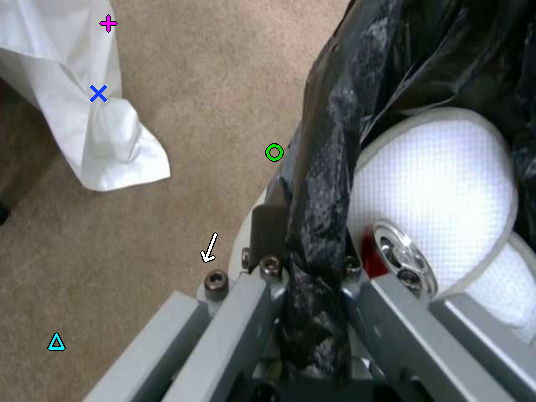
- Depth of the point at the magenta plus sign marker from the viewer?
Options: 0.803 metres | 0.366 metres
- 0.366 metres
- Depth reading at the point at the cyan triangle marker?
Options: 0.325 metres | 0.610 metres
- 0.325 metres
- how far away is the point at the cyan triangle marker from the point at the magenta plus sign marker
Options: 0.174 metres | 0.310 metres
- 0.310 metres
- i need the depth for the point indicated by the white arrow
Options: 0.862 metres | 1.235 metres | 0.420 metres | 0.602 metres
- 0.420 metres
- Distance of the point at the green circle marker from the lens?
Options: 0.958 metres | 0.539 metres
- 0.539 metres
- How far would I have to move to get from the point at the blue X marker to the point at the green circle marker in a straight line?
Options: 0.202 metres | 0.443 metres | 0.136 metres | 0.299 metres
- 0.299 metres
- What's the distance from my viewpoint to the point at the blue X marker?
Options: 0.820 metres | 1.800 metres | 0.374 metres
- 0.374 metres
